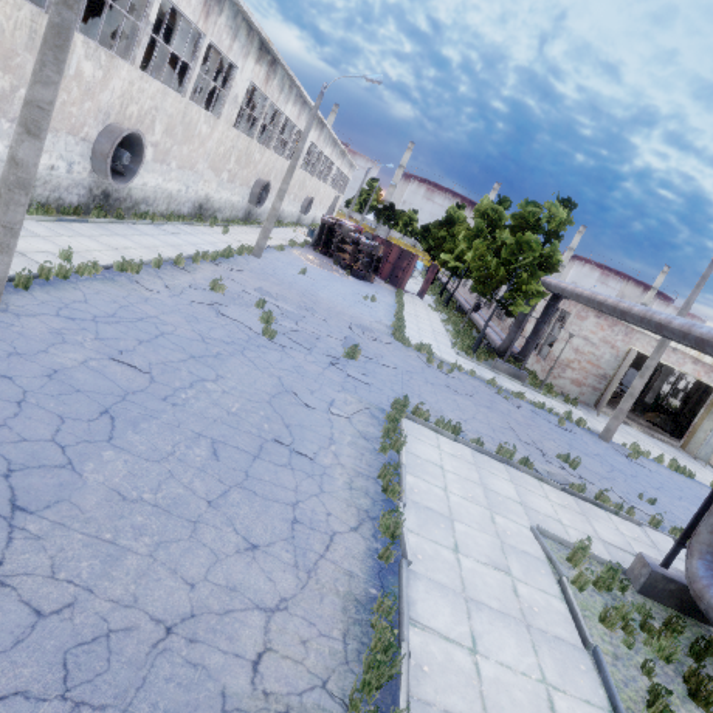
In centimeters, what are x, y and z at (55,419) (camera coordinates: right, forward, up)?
(-415, 704, -85)

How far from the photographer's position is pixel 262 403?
404 inches

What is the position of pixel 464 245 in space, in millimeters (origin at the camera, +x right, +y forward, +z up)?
(8731, 39327, 8979)

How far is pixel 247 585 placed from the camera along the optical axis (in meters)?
5.83

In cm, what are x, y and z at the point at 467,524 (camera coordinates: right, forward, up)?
(208, 933, -312)

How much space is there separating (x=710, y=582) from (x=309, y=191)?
4973cm

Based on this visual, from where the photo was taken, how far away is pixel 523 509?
11.1m

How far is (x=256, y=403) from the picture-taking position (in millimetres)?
10143

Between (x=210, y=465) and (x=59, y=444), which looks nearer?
(x=59, y=444)

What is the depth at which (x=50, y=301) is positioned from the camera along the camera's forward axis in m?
10.4

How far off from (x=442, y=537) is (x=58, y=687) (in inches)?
232

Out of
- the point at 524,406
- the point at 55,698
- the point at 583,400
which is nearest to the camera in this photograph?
the point at 55,698

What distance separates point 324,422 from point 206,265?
10887 millimetres

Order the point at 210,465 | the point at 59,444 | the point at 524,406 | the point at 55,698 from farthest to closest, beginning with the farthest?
the point at 524,406, the point at 210,465, the point at 59,444, the point at 55,698

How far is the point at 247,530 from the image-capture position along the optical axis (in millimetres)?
6644

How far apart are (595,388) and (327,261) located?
20.3 metres

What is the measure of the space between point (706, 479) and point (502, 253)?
47.2ft

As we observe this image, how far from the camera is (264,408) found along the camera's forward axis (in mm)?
10103

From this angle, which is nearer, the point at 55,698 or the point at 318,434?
the point at 55,698

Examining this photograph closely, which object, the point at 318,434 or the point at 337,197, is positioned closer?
the point at 318,434

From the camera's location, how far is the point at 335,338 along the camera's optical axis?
57.1ft

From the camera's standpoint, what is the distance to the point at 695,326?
1152 centimetres

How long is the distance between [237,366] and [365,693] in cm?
757
